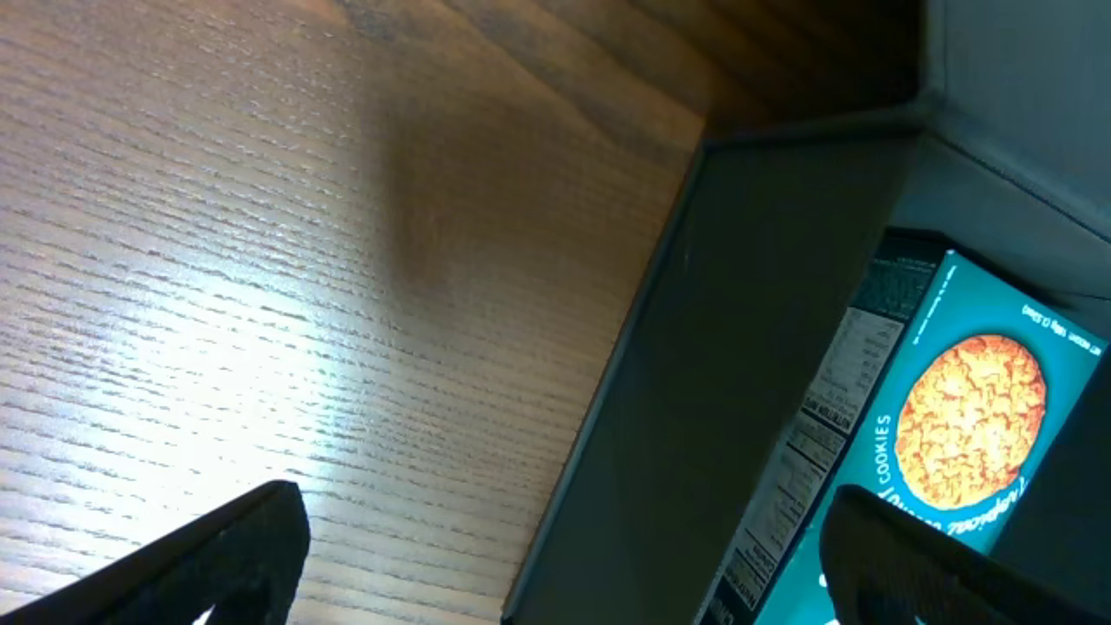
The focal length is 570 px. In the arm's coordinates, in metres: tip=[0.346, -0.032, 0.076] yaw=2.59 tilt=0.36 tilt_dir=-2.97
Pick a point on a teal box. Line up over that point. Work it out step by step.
Teal box: pixel (974, 306)
Spot straight below the gripper: (482, 359)
Error right in the image ≈ 0.139 m
Error up in the image ≈ 0.020 m
Image right, in the arm's axes = (cos(yaw), sin(yaw)) = (cos(2.59), sin(2.59)) = (-0.852, 0.524)
Image up, in the arm's axes = (-sin(yaw), cos(yaw)) = (-0.524, -0.852)
Move = error right × image right + error up × image up = 0.139 × (-0.852, 0.524) + 0.020 × (-0.524, -0.852) = (-0.129, 0.056) m
Goal = tip + move = (0.346, -0.032) + (-0.129, 0.056) = (0.217, 0.024) m
Length of the move = √((-0.129)² + 0.056²) = 0.141 m
Lined up before the move (within 0.02 m)? 0.141 ≥ 0.02, so no
